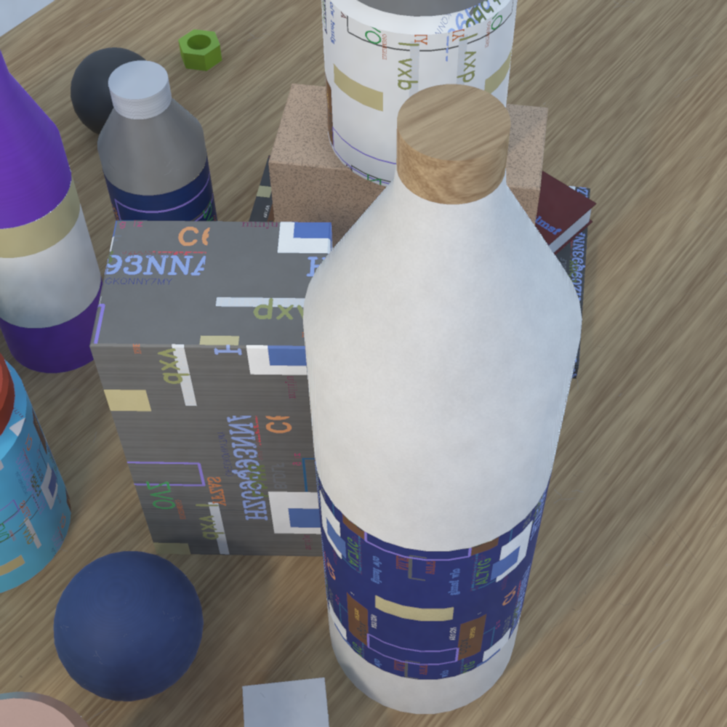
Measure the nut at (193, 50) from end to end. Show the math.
True span ≈ 2.7 cm
Opposite edges: (180, 53), (219, 46)
Apparent span = sqrt((219 - 180)^2 + (53 - 46)^2) = 40 px
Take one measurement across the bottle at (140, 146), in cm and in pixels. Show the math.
True span ≈ 5.5 cm
Opposite edges: (99, 153), (203, 136)
Apparent span = sqrt((203 - 99)^2 + (153 - 136)^2) = 105 px
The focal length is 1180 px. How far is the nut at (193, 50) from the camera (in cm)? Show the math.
Distance = focal length * true span / apparent span = 1180 * 2.7 / 40 = 79.7 cm
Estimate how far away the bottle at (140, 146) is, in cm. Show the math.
Distance = focal length * true span / apparent span = 1180 * 5.5 / 105 = 61.8 cm
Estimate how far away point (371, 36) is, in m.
0.514
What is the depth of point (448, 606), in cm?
44.5
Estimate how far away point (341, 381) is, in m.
0.355
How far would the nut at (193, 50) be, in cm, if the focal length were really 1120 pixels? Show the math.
Distance = focal length * true span / apparent span = 1120 * 2.7 / 40 = 75.6 cm
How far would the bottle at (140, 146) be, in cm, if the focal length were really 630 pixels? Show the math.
Distance = focal length * true span / apparent span = 630 * 5.5 / 105 = 33.0 cm
